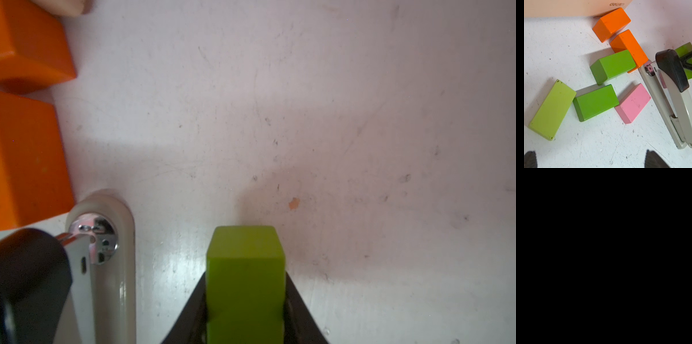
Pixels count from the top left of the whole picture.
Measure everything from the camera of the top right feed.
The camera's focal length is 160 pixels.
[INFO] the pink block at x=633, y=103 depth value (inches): 9.3
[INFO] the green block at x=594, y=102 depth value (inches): 8.3
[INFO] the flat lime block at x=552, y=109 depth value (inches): 7.2
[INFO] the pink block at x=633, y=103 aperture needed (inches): 1.3
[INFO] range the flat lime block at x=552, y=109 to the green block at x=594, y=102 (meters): 0.056
